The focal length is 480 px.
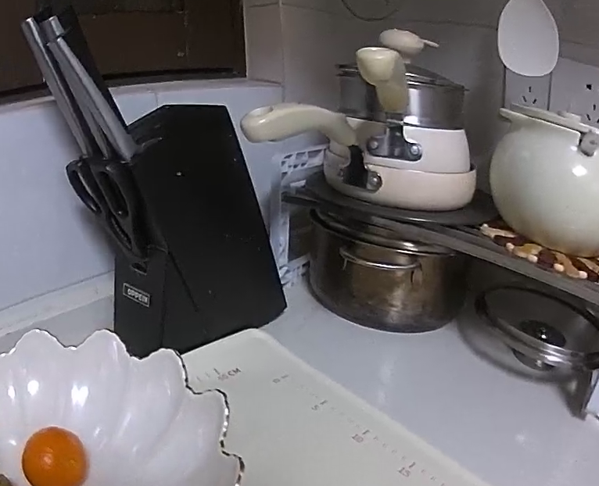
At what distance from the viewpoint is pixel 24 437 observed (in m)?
0.298

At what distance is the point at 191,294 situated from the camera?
414 millimetres

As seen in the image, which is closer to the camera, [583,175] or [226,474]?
[226,474]

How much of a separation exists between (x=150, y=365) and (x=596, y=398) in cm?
39.7

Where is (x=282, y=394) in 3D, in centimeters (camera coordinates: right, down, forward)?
(-1.3, 13.0, 40.2)

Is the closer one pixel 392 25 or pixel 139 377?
pixel 139 377

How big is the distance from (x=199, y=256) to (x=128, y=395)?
0.138 m

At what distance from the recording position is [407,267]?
486 millimetres

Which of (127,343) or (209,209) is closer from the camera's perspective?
(209,209)

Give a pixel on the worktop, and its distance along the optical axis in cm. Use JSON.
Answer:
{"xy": [457, 396], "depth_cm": 42.3}

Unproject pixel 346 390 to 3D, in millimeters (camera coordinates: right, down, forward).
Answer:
(45, 129, 417)

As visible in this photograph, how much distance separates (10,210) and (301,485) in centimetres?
34.4

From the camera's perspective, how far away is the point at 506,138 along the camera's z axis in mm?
462

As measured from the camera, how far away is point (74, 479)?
0.263m

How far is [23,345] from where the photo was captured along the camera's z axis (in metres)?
0.333

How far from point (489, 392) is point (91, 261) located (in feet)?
1.375

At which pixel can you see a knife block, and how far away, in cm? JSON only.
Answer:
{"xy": [191, 240], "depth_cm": 40.1}

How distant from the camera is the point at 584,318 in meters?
0.512

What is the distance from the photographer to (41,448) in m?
0.260
